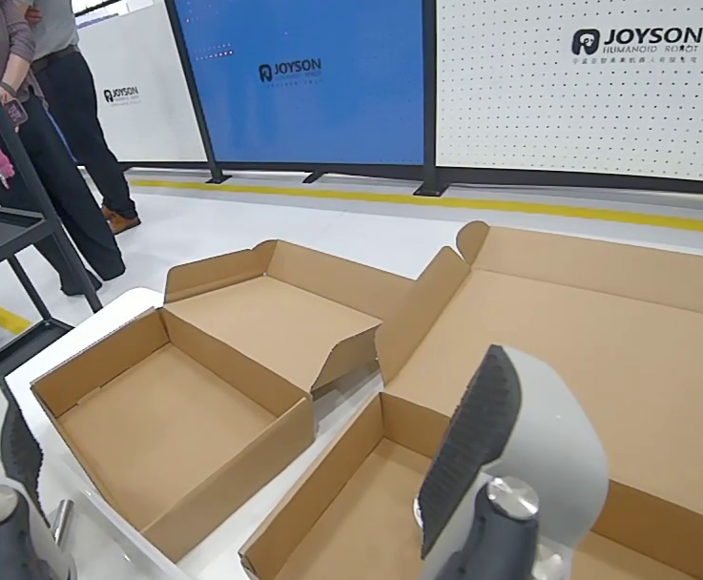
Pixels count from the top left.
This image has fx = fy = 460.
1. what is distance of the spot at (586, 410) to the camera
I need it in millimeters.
412 millimeters
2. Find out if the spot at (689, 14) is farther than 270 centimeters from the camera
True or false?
false
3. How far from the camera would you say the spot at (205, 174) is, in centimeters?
304.6 centimeters
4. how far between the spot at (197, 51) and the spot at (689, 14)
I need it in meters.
2.117 meters
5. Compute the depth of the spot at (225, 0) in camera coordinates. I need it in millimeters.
2247 millimeters
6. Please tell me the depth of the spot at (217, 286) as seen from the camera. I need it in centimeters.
69.9 centimeters
